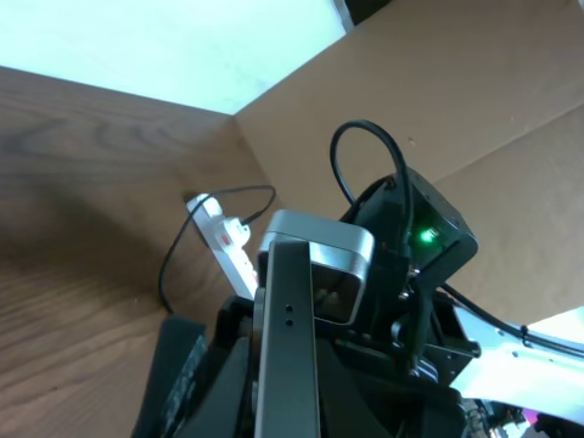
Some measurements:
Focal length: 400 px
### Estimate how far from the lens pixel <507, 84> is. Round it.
Estimated at 86 cm.

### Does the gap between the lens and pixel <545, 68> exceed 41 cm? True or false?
True

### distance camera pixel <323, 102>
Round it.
It's 101 cm away.

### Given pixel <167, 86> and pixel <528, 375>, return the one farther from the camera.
Probably pixel <167, 86>.

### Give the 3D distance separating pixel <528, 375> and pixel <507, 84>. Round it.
Looks like 77 cm.

